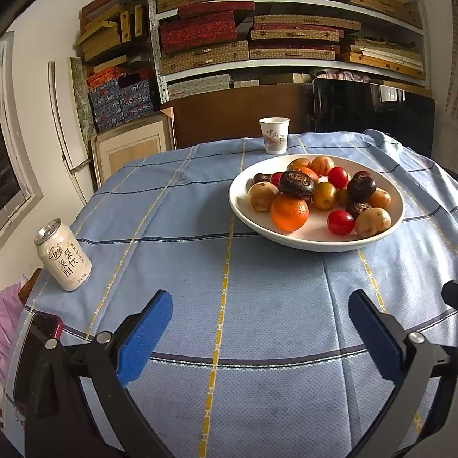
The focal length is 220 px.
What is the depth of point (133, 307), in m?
0.202
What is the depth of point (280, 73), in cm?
113.4
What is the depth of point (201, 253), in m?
0.261
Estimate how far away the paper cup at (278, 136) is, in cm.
51.6
